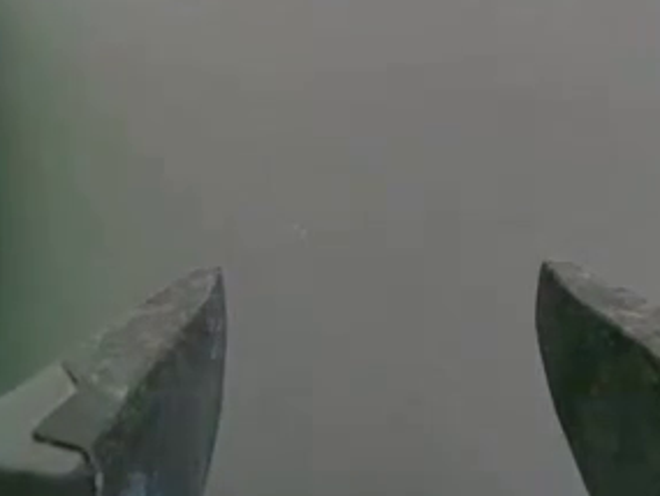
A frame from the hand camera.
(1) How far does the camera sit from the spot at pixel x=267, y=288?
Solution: 18.3 centimetres.
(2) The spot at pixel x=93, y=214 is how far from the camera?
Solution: 18.7 centimetres.
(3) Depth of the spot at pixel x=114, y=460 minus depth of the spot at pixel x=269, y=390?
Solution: -10.7 centimetres.
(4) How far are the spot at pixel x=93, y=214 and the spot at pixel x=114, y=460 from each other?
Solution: 13.1 centimetres.
